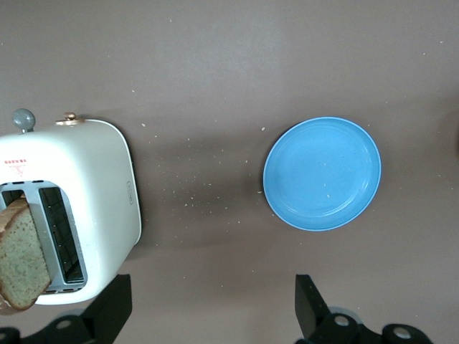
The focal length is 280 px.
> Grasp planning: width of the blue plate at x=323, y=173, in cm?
20.1cm.
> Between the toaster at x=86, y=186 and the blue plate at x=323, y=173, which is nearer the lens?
The toaster.
